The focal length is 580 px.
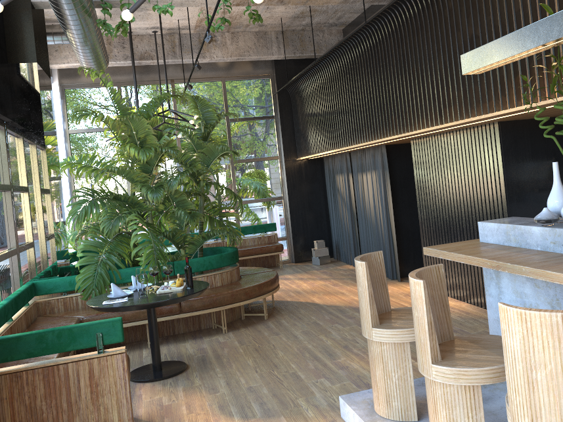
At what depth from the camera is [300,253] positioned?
458 inches

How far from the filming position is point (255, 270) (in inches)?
318

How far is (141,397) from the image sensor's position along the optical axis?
5036 millimetres

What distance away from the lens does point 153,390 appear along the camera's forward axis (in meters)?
5.16

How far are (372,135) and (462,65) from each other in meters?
3.49

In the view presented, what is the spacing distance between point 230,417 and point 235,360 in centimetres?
136

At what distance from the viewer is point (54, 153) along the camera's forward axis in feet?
24.4

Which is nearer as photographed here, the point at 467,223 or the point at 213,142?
the point at 467,223

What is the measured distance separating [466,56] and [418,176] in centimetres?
354

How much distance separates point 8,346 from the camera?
13.0 ft

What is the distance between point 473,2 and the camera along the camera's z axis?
16.4 ft

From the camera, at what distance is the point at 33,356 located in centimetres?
402

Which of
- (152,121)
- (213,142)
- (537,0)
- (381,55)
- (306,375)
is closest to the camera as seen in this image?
(537,0)

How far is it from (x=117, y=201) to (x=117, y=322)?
11.8ft

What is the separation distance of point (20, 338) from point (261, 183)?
25.9 feet

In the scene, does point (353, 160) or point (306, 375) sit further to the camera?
point (353, 160)

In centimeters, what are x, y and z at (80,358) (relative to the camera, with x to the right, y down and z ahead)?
(-132, 97, 405)

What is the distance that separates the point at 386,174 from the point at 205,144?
8.90 ft

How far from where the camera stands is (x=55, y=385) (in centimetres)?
402

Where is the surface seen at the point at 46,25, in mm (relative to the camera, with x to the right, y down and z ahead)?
(-3539, -2815, 8954)

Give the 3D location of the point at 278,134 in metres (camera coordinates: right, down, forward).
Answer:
(-0.07, -1.53, 11.63)

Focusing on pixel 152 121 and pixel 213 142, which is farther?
pixel 152 121

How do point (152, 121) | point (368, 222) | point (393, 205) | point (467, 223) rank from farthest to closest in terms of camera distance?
point (152, 121)
point (368, 222)
point (393, 205)
point (467, 223)
